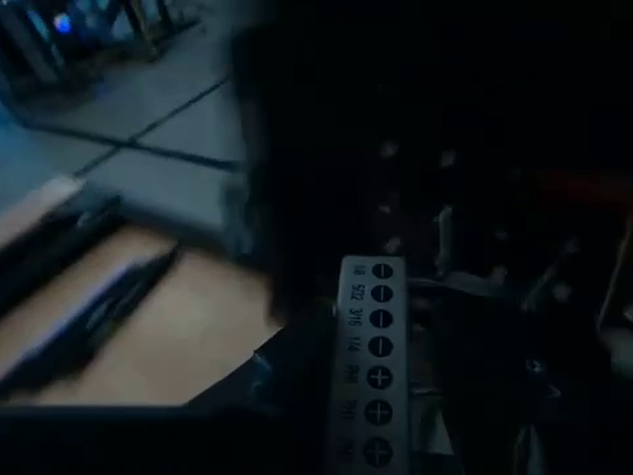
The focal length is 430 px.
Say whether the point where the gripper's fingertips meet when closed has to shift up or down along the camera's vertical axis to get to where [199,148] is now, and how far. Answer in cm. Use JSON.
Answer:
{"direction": "up", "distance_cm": 48.8}

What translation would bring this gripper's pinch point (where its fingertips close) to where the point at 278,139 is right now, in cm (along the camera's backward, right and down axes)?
(-3.9, -2.9, -5.3)

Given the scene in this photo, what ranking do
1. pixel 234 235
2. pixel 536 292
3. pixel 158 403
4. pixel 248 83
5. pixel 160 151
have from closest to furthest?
1. pixel 248 83
2. pixel 536 292
3. pixel 158 403
4. pixel 234 235
5. pixel 160 151

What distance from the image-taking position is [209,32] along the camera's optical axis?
3807 mm

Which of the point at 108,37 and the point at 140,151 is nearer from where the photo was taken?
the point at 140,151

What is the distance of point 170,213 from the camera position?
40.4 cm

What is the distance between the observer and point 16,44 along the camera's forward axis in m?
3.248

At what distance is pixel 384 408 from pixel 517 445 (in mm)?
27

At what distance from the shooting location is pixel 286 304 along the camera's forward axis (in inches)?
7.80

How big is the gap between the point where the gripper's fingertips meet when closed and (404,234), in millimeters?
123

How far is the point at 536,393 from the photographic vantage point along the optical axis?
0.192ft

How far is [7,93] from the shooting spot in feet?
11.355

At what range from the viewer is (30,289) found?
386 mm

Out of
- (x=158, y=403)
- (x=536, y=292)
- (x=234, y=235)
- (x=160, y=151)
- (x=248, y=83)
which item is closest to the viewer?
(x=248, y=83)

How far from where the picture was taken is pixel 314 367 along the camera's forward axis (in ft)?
0.244

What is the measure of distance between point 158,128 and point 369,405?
2768 mm

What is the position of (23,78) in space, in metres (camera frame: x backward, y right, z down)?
(-3.439, -2.281, -1.238)

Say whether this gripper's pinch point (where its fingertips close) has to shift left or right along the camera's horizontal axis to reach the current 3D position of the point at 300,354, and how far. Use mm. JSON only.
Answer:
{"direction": "left", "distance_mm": 19}

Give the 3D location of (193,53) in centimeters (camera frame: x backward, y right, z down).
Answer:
(-346.7, -98.0, -146.8)

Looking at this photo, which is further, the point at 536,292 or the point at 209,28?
the point at 209,28

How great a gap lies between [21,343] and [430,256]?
1.058ft

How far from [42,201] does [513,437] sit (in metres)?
0.547

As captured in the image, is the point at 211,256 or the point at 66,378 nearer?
the point at 66,378

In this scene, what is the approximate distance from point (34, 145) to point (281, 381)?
3261 millimetres

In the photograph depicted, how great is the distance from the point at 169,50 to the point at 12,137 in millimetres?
1396

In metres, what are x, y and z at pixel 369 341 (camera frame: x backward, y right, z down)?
(-0.092, 0.012, 0.022)

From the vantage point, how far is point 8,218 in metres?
0.479
